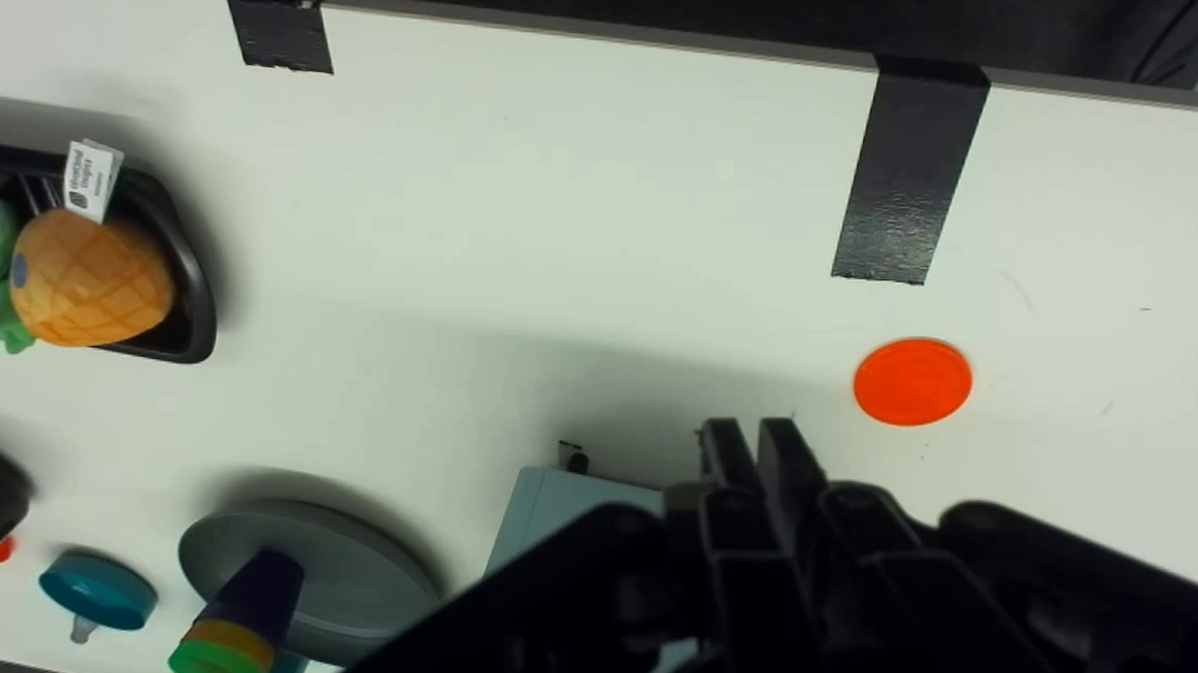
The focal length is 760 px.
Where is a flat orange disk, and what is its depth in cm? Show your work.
Position in the image: (911, 382)
Endpoints: (854, 382), (971, 382)
Apparent size = 971 - 854 = 117 px
Actual size ≈ 6.8 cm
Depth = focal length * actual size / apparent size = 760 * 6.8 / 117 = 44.2 cm
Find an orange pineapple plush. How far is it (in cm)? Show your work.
Position in the image: (92, 278)
Endpoints: (79, 346), (105, 224)
Apparent size = sqrt((105 - 79)^2 + (346 - 224)^2) = 125 px
Actual size ≈ 7.6 cm
Depth = focal length * actual size / apparent size = 760 * 7.6 / 125 = 46.2 cm
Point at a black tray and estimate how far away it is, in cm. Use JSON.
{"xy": [200, 320], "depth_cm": 49.1}
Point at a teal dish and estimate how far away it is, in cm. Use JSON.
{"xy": [96, 594], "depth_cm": 80.3}
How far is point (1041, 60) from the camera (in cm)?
104.3
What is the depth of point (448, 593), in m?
0.710
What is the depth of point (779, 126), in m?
0.374
